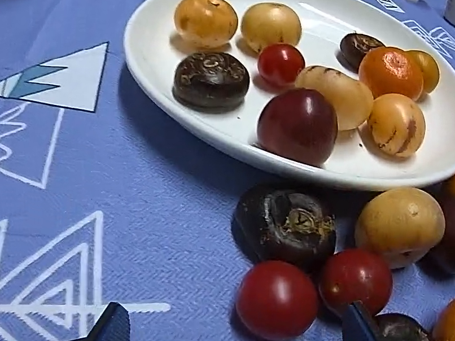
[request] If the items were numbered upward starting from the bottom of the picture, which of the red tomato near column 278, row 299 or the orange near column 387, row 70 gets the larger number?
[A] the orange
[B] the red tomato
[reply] [A] the orange
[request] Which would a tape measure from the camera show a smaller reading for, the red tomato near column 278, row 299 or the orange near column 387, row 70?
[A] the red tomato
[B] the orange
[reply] [A] the red tomato
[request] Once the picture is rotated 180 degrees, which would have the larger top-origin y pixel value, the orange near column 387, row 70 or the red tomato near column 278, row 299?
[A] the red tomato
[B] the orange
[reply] [B] the orange
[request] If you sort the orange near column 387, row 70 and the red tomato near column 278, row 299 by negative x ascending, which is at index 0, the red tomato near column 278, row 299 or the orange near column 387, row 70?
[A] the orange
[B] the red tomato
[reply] [A] the orange
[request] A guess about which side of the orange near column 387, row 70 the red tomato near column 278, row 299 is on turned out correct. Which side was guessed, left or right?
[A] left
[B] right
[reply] [A] left
